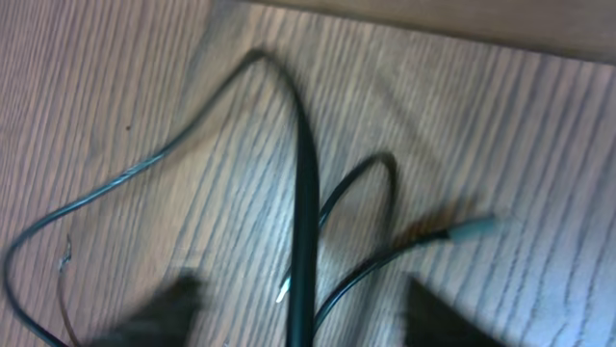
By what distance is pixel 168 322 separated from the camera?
2.53 inches

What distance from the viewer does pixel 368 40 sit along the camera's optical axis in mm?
164

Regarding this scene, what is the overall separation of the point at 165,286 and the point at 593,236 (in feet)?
0.756

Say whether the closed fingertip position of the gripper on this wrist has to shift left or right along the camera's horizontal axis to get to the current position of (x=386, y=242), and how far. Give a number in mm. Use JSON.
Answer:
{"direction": "right", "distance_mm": 43}

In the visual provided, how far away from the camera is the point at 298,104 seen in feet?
0.569

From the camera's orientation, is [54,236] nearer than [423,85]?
No

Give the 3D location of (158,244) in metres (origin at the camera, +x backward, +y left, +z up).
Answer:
(-0.198, 0.094, -0.046)

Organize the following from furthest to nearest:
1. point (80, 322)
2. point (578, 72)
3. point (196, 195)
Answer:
point (80, 322), point (196, 195), point (578, 72)

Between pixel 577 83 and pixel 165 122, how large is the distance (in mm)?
219

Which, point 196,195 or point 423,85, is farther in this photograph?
point 196,195

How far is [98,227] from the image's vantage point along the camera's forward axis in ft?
0.686

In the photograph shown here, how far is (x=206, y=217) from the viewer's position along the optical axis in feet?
0.620

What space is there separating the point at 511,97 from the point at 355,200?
0.295 feet

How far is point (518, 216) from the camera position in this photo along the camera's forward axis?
148 millimetres

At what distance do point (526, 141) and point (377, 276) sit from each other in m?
0.098

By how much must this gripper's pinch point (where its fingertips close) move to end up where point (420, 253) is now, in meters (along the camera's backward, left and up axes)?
(-0.065, -0.059, -0.007)

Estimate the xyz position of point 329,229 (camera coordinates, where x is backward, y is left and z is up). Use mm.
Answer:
(-171, -13, -32)

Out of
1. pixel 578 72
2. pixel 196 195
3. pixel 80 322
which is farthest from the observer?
pixel 80 322

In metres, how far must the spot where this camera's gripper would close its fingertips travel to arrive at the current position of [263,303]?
0.099

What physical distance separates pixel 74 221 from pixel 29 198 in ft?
0.144

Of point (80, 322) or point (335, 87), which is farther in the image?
point (80, 322)

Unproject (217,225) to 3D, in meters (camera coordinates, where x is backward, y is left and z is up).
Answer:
(-0.187, 0.053, -0.032)

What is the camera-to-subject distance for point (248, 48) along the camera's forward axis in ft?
0.591

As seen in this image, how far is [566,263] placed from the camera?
0.144 m

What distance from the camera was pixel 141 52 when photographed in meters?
0.198

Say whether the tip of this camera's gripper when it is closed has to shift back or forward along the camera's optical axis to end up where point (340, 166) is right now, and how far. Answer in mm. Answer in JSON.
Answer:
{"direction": "forward", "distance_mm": 74}

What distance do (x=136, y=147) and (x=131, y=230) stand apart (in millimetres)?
54
